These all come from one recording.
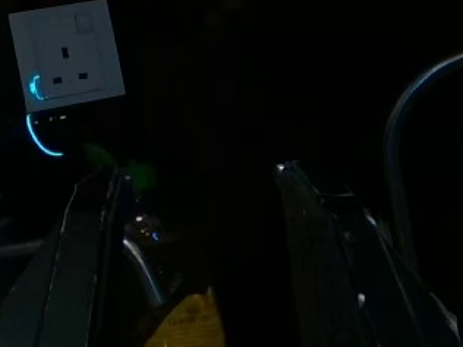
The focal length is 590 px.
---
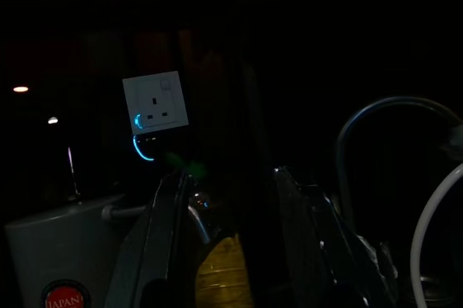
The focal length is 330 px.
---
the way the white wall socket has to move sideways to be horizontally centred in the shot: right.
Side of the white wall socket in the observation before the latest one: left.
